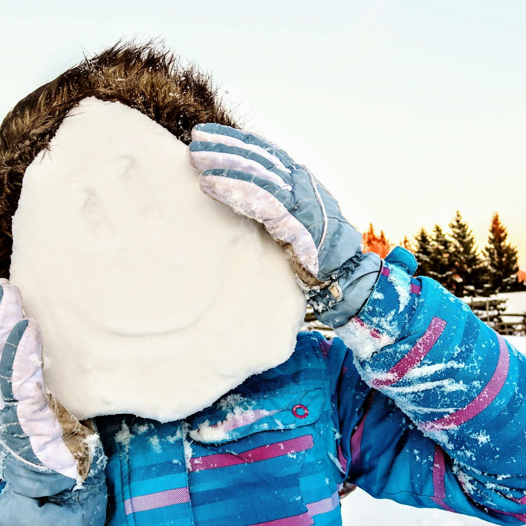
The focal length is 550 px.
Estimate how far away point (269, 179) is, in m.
0.484
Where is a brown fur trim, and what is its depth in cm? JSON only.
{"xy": [51, 106], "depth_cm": 54.4}
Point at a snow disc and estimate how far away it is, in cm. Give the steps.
Location: (144, 273)
Endpoints: (56, 134), (219, 394)
Span in the image = sqrt((219 - 56)^2 + (394 - 134)^2) = 307 px
Physical span ≈ 28.5 cm
Depth = focal length * physical span / span in the image = 550 * 28.5 / 307 = 51.1 cm
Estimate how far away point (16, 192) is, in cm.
54.1
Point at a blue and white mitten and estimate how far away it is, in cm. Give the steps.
Location: (288, 215)
Endpoints: (203, 124), (365, 301)
Span in the image = sqrt((365 - 203)^2 + (301 - 124)^2) = 240 px
Physical span ≈ 21.6 cm
Depth = focal length * physical span / span in the image = 550 * 21.6 / 240 = 49.5 cm
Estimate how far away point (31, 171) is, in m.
0.528
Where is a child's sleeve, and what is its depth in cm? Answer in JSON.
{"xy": [449, 408], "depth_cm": 51.2}
